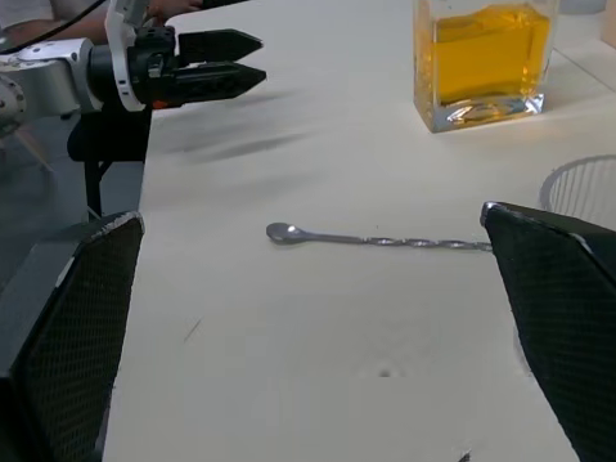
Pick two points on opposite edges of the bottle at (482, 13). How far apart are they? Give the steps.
Actual span: about 9.7 cm
Endpoints: (413, 13), (556, 13)
Span in pixels = 556 - 413 = 143 px
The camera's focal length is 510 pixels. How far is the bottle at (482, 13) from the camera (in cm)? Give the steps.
Depth = focal length * actual span / span in pixels = 510 * 9.7 / 143 = 34.6 cm
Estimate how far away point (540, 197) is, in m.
0.207
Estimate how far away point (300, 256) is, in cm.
32.8
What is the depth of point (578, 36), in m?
0.478
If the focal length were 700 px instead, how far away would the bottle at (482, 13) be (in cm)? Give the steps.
Depth = focal length * actual span / span in pixels = 700 * 9.7 / 143 = 47.5 cm
